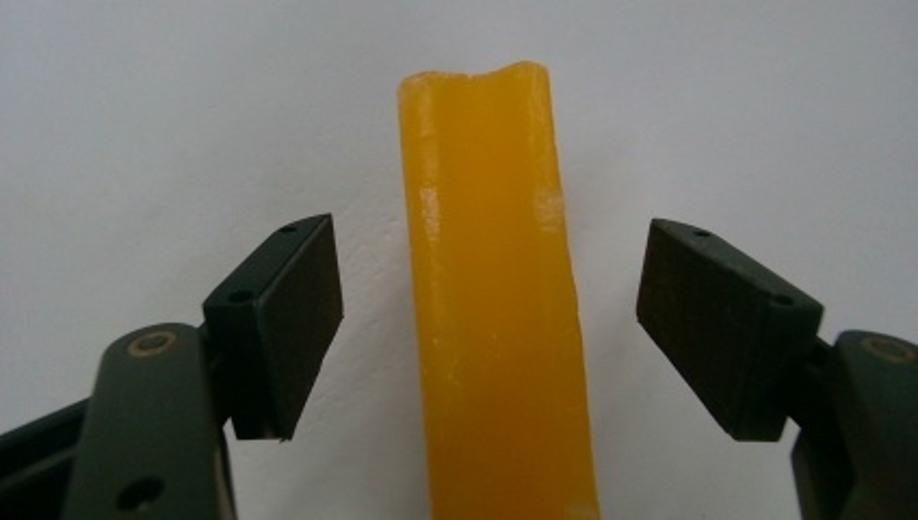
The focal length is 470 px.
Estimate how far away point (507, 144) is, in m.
0.085
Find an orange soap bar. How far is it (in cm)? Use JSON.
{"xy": [494, 293], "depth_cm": 8.3}
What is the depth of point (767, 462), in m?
0.141
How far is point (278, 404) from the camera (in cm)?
7.6
